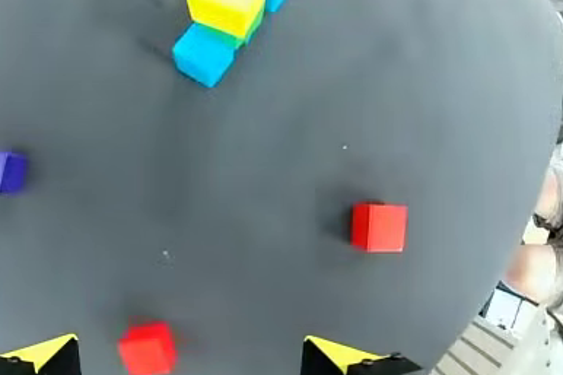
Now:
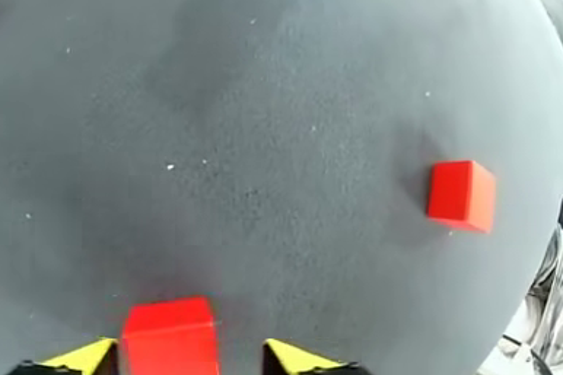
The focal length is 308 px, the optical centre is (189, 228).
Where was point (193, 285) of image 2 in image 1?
[185, 309]
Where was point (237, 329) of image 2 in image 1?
[216, 332]
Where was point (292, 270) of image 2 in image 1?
[244, 296]
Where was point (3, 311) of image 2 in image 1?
[82, 335]
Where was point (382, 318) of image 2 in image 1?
[322, 319]
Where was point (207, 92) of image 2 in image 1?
[175, 199]
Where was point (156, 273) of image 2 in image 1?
[164, 305]
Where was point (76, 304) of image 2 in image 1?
[124, 326]
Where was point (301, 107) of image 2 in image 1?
[236, 194]
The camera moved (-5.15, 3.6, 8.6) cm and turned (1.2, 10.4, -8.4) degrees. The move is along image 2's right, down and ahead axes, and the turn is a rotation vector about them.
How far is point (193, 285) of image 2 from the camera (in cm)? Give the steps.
Same point in image 1: (185, 309)
Lens distortion: small
Without the rotation = (185, 309) rotated by (-1.2, -10.4, 8.4) degrees = (116, 312)
Disparity in x = 116 − 193 = -77 px
Pixels from centre = 116 − 189 = -73 px
Depth = (focal length × move right − pixels from centre × move ahead) / disparity = (308 × (-5.15) − (-73) × 8.6) / (-77) = (-1586.2 − (-627.8)) / (-77) = -958.4 / (-77) = 12.4 cm
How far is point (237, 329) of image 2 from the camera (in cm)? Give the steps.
Same point in image 1: (216, 332)
Lens distortion: small
Without the rotation = (216, 332) rotated by (-1.2, -10.4, 8.4) degrees = (144, 339)
Disparity in x = 144 − 237 = -93 px
Pixels from centre = 144 − 189 = -45 px
Depth = (focal length × move right − pixels from centre × move ahead) / disparity = (308 × (-5.15) − (-45) × 8.6) / (-93) = (-1586.2 − (-387)) / (-93) = -1199.2 / (-93) = 12.9 cm
